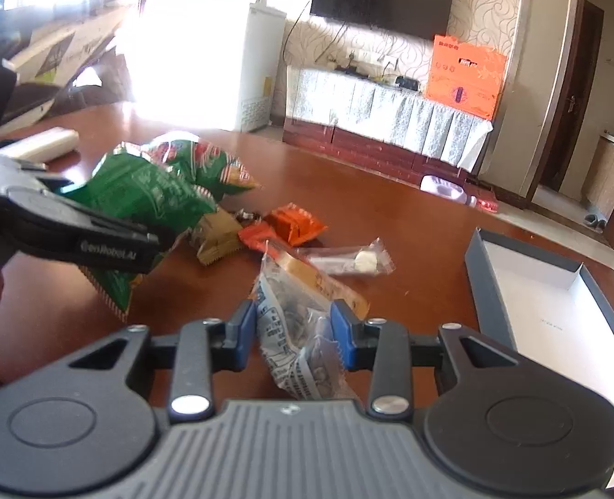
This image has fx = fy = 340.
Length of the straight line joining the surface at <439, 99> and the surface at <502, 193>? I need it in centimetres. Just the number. 84.4
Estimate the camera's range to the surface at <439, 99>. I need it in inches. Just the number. 63.7
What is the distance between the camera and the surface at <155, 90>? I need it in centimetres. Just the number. 195.2
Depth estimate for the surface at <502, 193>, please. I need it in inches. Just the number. 79.5
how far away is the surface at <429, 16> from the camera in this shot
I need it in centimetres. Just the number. 163.3
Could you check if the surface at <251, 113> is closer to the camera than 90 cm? no
